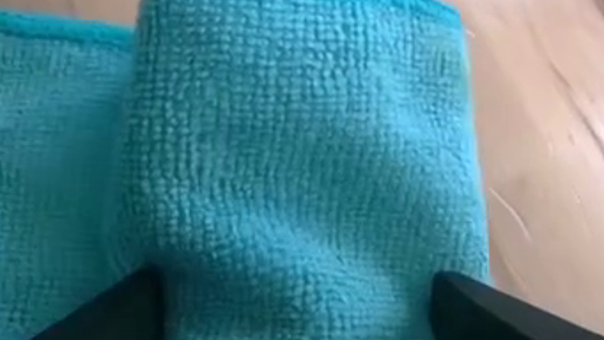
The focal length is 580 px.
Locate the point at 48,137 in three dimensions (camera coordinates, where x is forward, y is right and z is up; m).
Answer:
(0.113, -0.051, 0.007)

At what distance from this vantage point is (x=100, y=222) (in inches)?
4.25

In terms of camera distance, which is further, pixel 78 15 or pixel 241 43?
pixel 78 15

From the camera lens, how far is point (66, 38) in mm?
120

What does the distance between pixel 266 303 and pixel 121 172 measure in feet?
0.110

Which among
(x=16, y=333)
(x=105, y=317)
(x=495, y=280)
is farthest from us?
(x=495, y=280)

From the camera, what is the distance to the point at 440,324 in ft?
0.346

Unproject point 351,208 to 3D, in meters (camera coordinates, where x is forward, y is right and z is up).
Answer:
(0.102, 0.009, -0.007)

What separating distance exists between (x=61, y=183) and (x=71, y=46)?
31 millimetres

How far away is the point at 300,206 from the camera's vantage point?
0.327 ft

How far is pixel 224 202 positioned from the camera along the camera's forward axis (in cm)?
9.5

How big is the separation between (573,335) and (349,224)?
3.8 centimetres

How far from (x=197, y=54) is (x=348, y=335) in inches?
2.13

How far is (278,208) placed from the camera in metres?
0.098

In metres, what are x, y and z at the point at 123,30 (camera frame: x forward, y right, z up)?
(0.124, -0.039, 0.030)

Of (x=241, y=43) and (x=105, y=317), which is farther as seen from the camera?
(x=241, y=43)

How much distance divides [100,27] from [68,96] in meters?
0.017

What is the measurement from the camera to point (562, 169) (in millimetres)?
140

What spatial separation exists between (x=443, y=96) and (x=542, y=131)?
4.3 centimetres

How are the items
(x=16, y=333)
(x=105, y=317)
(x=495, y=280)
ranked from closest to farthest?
(x=105, y=317), (x=16, y=333), (x=495, y=280)

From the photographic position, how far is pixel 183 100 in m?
0.097

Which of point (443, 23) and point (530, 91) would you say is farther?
point (530, 91)

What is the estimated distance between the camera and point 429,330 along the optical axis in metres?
0.103
